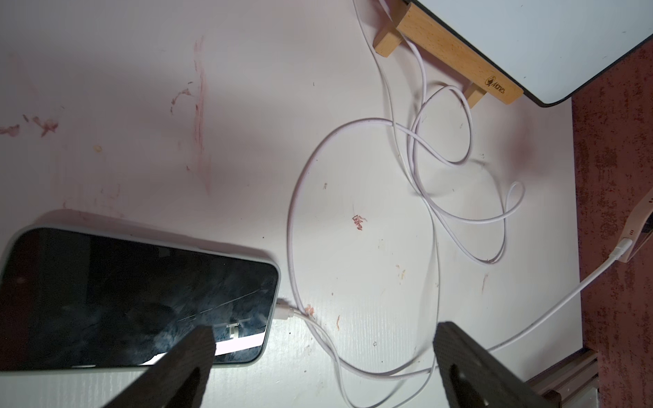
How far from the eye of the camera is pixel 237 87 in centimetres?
18.5

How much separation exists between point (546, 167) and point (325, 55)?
47.4cm

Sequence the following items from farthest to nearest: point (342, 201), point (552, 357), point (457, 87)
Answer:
point (552, 357) > point (457, 87) > point (342, 201)

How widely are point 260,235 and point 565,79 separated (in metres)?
0.401

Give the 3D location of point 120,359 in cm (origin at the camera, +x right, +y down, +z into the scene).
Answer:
(-12.4, 8.7, 14.0)

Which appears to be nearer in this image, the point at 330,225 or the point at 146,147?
the point at 146,147

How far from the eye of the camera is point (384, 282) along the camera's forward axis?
0.248 metres

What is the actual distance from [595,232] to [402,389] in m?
0.592

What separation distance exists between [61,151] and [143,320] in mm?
107

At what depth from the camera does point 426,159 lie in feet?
0.939

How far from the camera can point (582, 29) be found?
9.46 inches

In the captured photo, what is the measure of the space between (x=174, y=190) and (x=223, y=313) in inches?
3.49

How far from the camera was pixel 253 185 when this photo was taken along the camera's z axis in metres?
0.189

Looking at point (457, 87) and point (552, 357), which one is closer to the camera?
point (457, 87)

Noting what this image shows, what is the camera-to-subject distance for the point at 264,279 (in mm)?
180

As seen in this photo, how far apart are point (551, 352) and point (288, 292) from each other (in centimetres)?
51.9

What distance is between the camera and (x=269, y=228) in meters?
0.194

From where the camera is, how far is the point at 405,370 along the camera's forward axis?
25.6 cm

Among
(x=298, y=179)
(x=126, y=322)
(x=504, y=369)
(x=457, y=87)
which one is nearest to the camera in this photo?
(x=504, y=369)

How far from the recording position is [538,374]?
0.401 meters

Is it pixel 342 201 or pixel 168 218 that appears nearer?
pixel 168 218

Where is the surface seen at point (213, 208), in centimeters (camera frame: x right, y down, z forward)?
(-8.5, 0.3, 17.5)

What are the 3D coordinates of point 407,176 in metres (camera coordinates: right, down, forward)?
(0.092, -0.030, 0.267)
